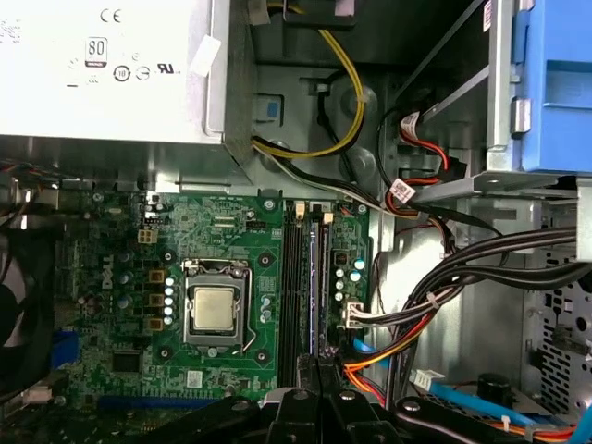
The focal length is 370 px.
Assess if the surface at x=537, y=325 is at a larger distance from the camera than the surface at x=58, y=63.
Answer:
yes
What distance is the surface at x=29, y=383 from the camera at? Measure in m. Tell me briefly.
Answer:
0.212 m or so.
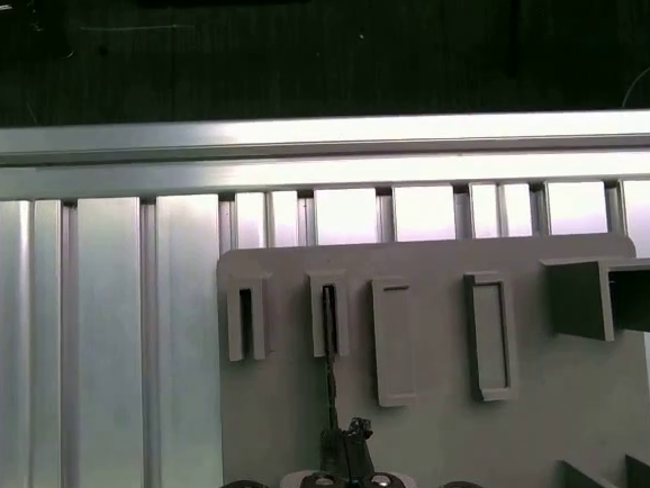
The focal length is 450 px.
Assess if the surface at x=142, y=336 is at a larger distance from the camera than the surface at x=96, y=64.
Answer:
no
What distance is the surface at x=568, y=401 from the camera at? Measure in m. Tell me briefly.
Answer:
0.216 m or so.
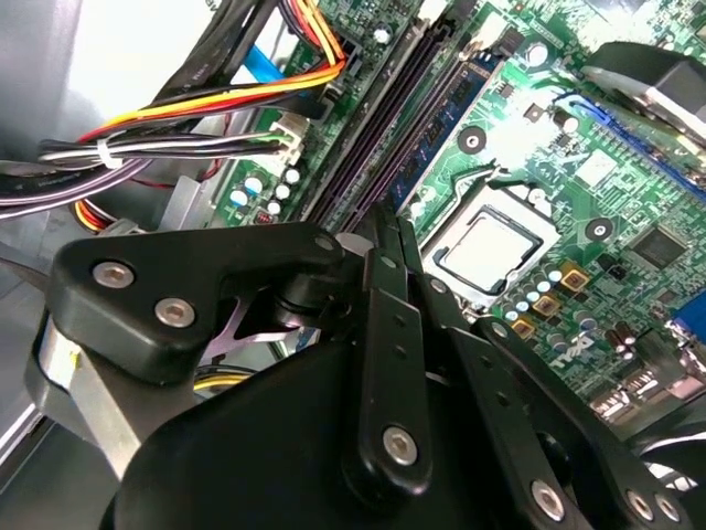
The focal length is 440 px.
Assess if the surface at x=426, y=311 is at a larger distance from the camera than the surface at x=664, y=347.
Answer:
no
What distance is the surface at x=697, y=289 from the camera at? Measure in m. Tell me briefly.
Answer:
0.213 m or so.
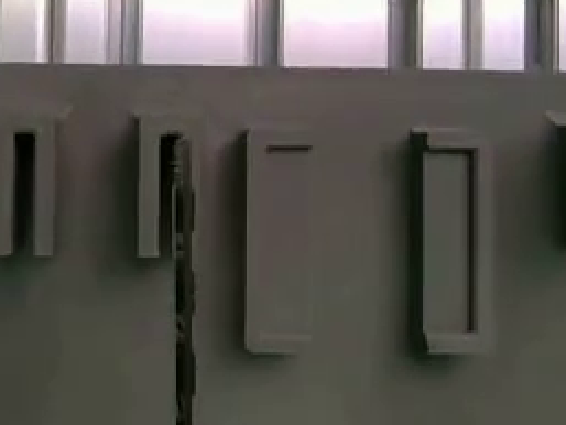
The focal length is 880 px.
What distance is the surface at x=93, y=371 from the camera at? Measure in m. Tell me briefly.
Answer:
0.236 m or so.
